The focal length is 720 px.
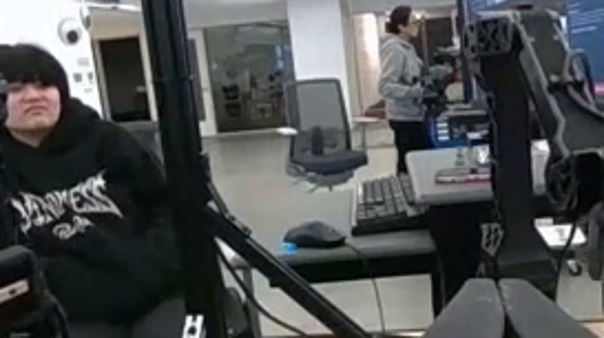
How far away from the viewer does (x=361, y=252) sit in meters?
1.232

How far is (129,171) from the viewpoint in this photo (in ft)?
5.237

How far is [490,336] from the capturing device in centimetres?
8.1

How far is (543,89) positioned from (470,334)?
567mm

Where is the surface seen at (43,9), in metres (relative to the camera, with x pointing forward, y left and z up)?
(4.075, 1.317, 0.828)

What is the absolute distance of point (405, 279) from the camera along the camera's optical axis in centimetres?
128.4

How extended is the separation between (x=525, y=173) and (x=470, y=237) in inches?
20.30

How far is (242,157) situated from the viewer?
510.1 cm

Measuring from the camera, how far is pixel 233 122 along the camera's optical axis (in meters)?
5.434

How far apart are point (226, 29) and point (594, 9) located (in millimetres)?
4409

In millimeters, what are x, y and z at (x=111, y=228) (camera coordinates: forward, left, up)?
(1569, 379, -124)

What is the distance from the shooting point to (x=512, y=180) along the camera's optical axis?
0.747 meters

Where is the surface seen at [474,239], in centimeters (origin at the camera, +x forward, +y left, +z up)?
(124.2, -30.6, -12.5)

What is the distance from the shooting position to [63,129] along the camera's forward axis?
1.567m

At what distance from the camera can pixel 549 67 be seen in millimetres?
612
